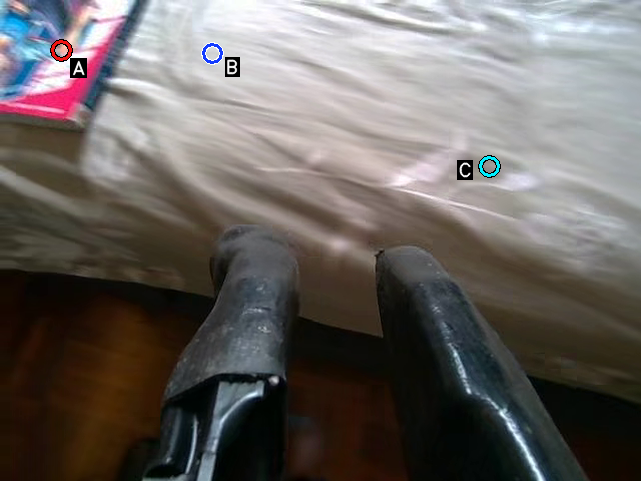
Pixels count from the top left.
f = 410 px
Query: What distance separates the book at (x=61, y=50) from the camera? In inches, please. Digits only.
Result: 11
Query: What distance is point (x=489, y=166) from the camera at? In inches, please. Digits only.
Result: 12
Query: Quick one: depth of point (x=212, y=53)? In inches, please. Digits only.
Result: 12
